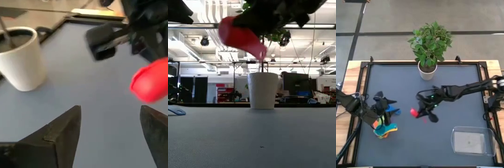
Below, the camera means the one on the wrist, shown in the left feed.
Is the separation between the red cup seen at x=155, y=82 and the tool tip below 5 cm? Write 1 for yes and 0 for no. 0
